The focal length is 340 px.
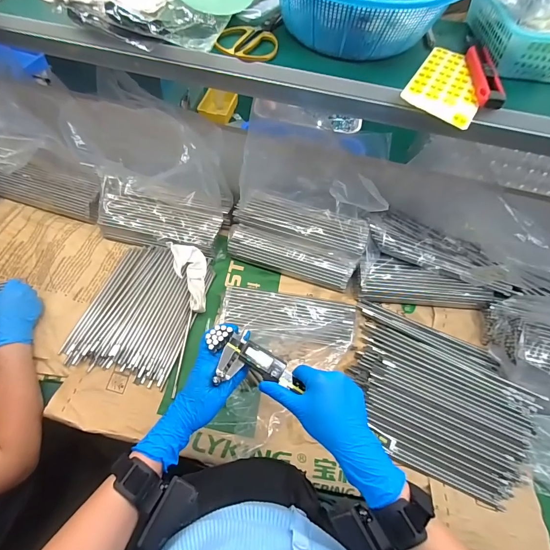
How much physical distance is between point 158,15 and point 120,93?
22.4 cm

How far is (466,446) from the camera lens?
2.151 feet

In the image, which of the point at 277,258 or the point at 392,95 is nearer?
the point at 392,95

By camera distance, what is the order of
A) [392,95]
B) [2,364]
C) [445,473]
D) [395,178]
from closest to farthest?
1. [392,95]
2. [2,364]
3. [445,473]
4. [395,178]

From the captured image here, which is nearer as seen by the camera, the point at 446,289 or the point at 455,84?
the point at 455,84

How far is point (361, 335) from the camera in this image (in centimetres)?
75.2

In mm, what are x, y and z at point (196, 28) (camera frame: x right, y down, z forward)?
(-113, -352, 467)

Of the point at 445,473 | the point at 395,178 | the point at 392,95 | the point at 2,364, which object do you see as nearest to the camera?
the point at 392,95

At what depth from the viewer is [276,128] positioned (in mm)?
610

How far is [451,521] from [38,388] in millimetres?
750

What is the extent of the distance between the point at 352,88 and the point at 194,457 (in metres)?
0.622

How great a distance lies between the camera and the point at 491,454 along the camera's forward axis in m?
0.651

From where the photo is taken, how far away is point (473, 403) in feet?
2.223

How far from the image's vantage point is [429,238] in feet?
2.593

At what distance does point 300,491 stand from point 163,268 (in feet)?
1.602

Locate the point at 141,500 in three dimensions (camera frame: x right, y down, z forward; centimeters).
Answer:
(-14.4, 24.1, 35.5)

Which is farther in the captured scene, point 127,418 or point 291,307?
point 291,307

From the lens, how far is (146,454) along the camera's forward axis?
0.376 metres

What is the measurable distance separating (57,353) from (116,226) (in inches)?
12.16

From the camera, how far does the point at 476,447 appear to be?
655 mm

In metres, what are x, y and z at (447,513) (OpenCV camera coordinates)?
(0.278, 0.388, 0.595)

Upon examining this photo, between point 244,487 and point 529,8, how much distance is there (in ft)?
2.443

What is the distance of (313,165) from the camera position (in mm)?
689
